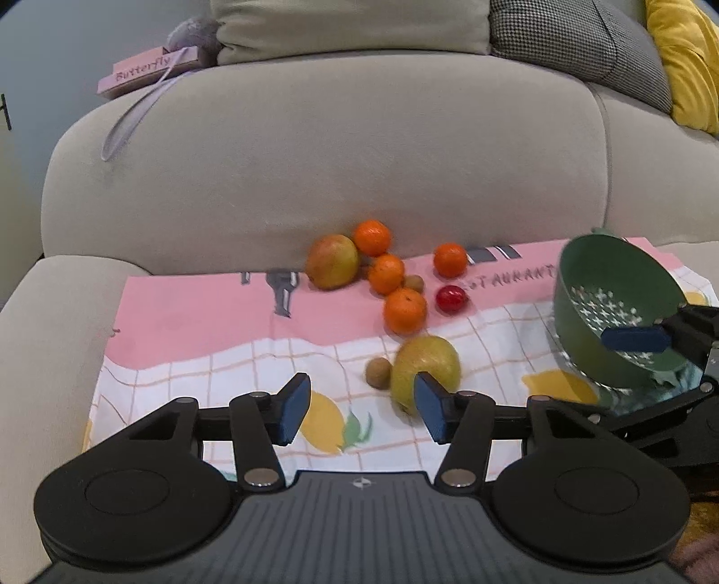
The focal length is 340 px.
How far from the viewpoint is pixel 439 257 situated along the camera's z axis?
0.393 metres

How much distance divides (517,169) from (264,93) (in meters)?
0.347

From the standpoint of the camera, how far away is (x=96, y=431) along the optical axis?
215mm

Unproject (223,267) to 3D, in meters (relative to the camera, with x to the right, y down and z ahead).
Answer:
(-0.185, -0.045, 0.415)

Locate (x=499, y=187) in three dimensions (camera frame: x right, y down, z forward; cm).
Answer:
(18.6, -15.6, 41.3)

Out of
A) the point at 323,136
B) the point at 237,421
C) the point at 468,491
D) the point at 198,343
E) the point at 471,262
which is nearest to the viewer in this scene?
the point at 468,491

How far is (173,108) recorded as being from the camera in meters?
0.328

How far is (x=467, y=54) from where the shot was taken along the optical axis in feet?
1.229

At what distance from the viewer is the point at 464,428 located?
8.1 cm

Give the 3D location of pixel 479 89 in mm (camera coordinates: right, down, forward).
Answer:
(155, -283, 365)

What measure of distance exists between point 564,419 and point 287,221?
14.85 inches

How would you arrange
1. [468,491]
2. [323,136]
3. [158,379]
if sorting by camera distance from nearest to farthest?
[468,491], [158,379], [323,136]

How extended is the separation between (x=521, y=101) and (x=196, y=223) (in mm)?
474

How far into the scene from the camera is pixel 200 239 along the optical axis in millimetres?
395

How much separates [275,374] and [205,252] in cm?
21.6

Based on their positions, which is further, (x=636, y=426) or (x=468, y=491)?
(x=636, y=426)

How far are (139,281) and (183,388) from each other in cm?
19.1

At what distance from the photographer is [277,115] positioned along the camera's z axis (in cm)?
35.0

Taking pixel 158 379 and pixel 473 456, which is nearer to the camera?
pixel 473 456

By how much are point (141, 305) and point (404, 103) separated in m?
0.408

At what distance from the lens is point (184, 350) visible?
308 mm

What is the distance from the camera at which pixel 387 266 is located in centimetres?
36.5

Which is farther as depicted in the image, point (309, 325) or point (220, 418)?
point (309, 325)
